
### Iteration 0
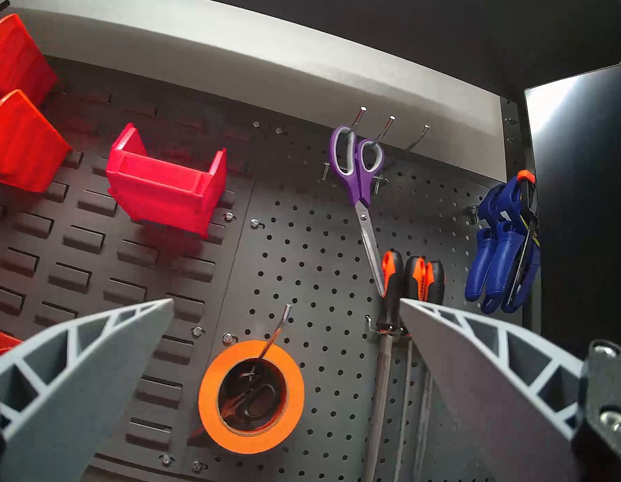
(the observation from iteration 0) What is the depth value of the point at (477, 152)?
0.713 m

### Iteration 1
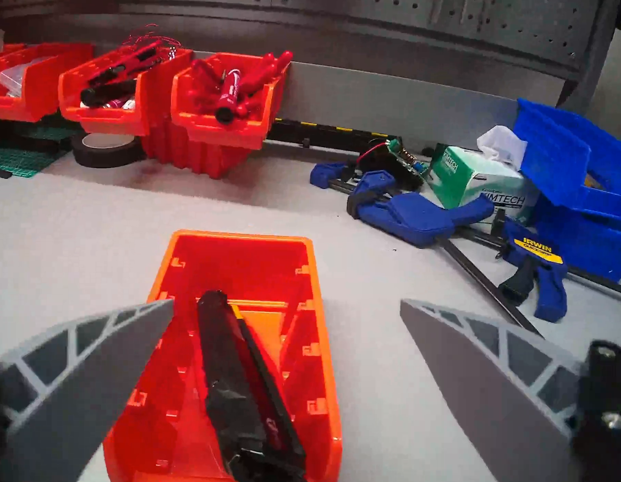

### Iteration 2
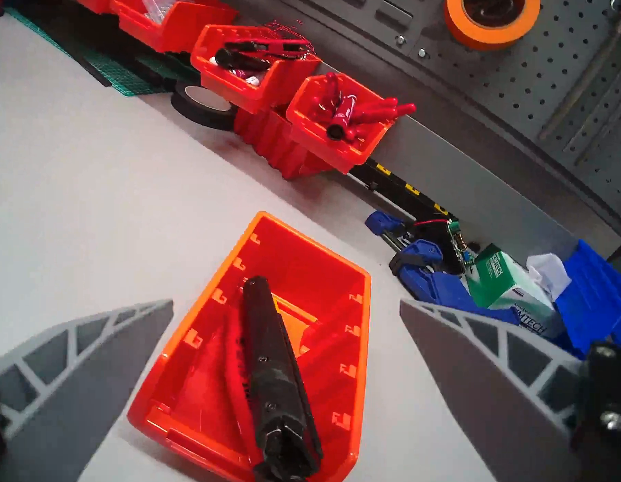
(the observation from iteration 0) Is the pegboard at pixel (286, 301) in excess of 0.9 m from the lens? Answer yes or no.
no

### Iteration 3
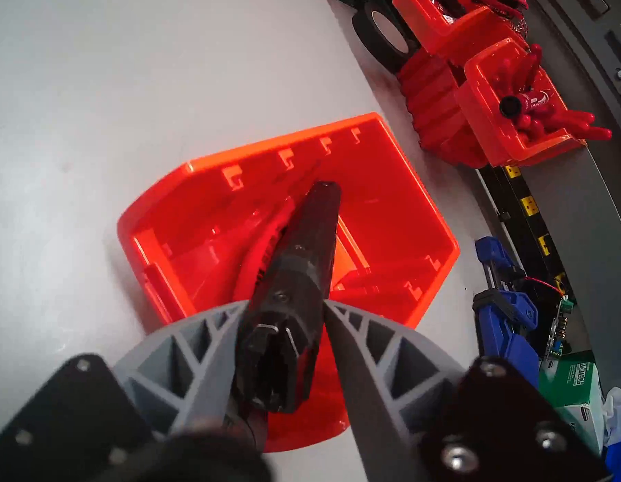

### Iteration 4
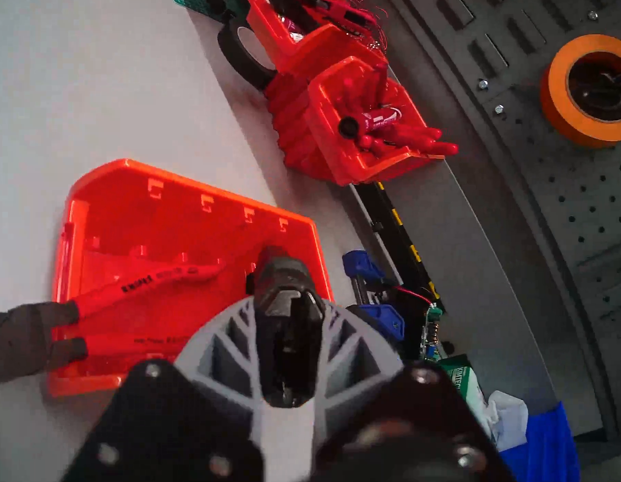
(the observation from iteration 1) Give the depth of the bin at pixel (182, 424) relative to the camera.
0.204 m
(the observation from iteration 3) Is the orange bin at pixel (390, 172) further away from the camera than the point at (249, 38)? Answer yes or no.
no
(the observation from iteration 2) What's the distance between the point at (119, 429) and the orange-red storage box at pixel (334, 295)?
0.178 m
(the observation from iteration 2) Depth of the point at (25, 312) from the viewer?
0.181 m
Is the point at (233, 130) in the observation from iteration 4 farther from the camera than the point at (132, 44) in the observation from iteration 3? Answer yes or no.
yes
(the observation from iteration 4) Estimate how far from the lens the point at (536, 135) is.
0.357 m
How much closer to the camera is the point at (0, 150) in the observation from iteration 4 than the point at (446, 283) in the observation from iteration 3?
0.174 m
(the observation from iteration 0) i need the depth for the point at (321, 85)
0.660 m
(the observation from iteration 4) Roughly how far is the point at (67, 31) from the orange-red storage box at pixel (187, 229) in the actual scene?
0.214 m
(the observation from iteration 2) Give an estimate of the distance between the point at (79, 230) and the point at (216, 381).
0.161 m
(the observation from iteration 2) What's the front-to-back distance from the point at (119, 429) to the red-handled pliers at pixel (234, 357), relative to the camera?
0.042 m
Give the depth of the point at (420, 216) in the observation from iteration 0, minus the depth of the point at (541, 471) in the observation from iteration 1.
0.459 m
